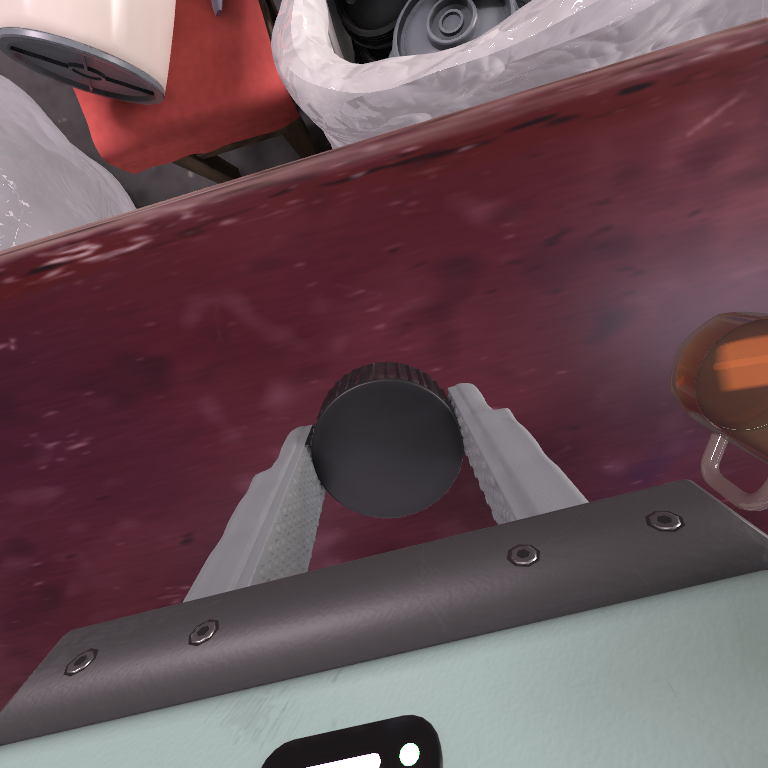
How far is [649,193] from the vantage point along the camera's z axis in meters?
0.23

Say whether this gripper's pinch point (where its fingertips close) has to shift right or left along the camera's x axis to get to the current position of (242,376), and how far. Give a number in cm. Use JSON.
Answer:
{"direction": "left", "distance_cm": 8.6}

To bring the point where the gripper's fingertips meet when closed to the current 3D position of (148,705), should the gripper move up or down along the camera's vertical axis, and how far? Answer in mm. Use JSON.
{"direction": "down", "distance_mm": 23}

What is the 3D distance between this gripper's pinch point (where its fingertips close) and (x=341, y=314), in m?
0.09

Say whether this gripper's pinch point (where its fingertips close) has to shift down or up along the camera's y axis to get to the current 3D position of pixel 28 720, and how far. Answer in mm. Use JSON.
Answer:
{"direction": "down", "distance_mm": 27}

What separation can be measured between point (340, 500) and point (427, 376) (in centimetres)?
6.0

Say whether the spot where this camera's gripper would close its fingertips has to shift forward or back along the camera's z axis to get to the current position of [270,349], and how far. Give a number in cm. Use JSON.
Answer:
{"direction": "forward", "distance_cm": 7.1}

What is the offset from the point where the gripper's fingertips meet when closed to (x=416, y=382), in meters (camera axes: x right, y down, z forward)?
(0.011, -0.021, -0.024)

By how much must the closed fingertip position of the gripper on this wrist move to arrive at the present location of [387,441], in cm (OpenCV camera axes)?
(0.0, 0.2, -2.2)

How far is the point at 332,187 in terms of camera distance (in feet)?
0.76

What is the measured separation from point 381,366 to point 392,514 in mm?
59

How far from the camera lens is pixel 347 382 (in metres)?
0.17

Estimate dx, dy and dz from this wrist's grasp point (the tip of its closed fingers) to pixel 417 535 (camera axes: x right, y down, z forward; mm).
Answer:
(21, 82, 108)

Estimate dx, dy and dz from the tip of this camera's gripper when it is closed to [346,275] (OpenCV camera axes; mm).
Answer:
(-22, -81, 59)

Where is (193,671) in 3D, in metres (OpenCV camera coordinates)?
(-0.027, 0.040, 0.061)

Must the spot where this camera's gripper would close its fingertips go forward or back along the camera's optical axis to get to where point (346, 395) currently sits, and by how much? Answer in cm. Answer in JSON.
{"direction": "back", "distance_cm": 2.7}

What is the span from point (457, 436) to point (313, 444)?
5.4 centimetres

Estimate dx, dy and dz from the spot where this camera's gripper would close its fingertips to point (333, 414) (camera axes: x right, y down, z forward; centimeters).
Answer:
(-2.0, -0.9, -2.5)

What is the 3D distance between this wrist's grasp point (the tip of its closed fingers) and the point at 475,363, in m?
0.10

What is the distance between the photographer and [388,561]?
0.233ft
